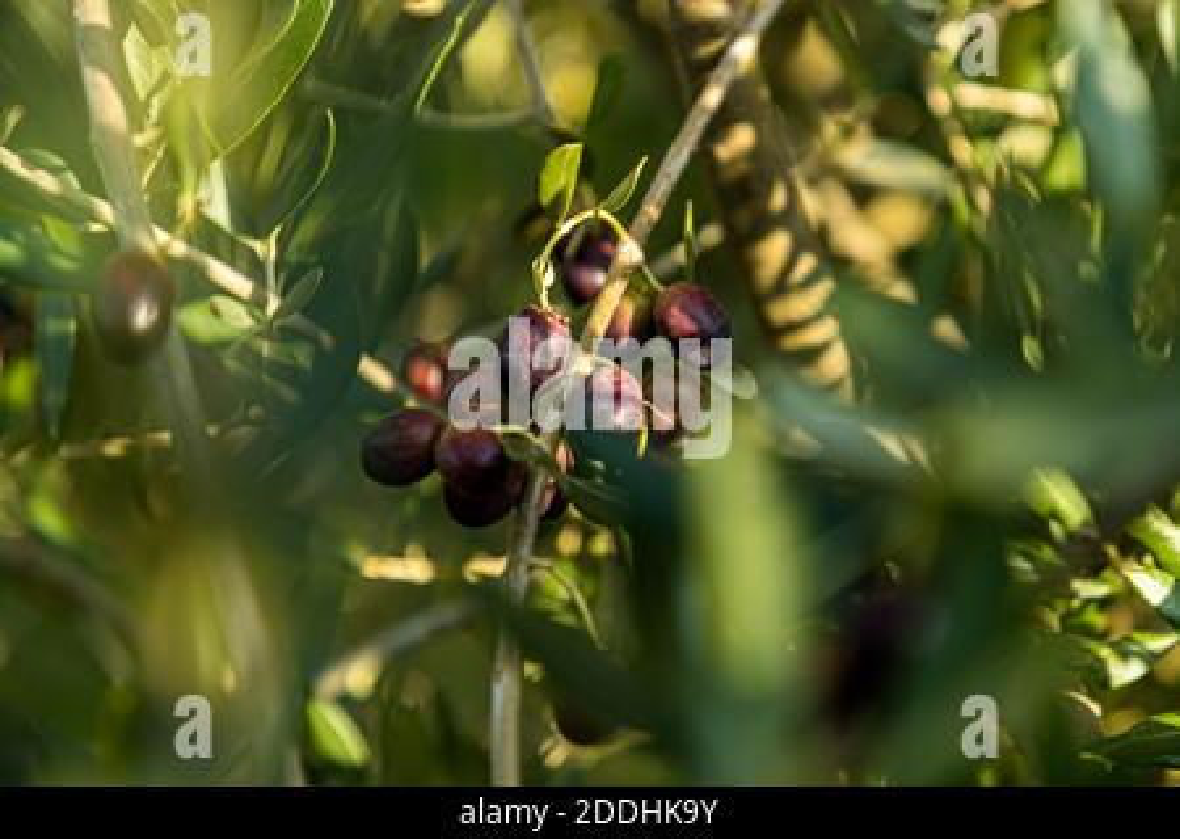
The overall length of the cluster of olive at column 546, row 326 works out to 3.2 inches.
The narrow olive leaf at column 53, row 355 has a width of 0.3 inches.
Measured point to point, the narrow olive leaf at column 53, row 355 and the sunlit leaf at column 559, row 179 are 6.1 inches apart.
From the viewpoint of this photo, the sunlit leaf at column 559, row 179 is 28.1 inches away.
